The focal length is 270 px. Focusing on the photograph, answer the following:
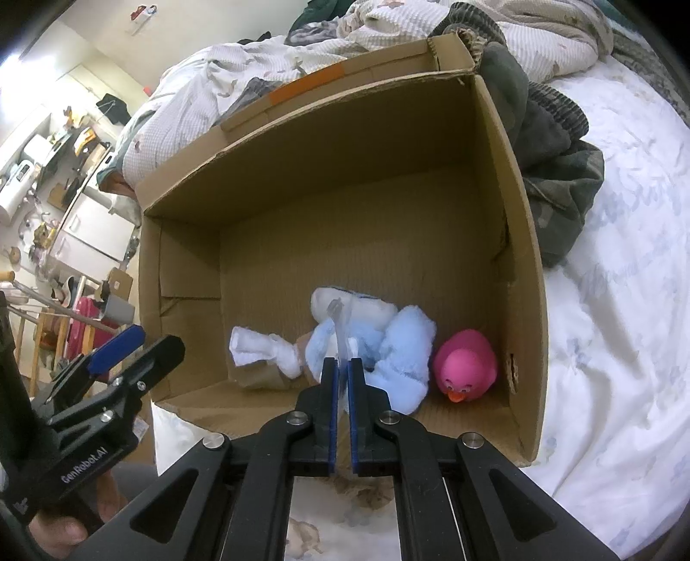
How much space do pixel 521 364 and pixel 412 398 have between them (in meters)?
0.06

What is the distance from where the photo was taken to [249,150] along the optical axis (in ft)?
0.46

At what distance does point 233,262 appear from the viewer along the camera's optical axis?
0.27m

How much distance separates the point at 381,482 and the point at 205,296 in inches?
9.49

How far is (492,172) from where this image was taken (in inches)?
4.38

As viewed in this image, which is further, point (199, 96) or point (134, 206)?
point (134, 206)

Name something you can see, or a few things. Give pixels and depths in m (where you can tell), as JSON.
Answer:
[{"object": "open cardboard box", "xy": [328, 143], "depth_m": 0.144}, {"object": "light blue plush", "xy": [406, 354], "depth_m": 0.143}, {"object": "pink rubber duck", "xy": [465, 364], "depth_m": 0.137}, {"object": "white sheet", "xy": [613, 323]}, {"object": "white rolled cloth", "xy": [262, 344], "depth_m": 0.206}]

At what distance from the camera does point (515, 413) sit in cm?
11.0

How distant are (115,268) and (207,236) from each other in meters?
2.07

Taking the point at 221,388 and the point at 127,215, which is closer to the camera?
the point at 221,388

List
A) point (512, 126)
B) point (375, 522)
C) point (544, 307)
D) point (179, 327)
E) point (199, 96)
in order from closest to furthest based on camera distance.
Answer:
point (544, 307)
point (512, 126)
point (375, 522)
point (179, 327)
point (199, 96)

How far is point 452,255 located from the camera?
177mm

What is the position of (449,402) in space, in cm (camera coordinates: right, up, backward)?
(6.9, -6.7, -15.3)

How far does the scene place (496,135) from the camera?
0.08 meters

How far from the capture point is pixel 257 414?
0.565 ft

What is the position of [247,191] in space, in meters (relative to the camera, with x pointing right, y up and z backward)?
(-0.078, 0.089, -0.196)

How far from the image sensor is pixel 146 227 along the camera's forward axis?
0.19 metres

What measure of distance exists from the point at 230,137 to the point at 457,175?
29.2 centimetres
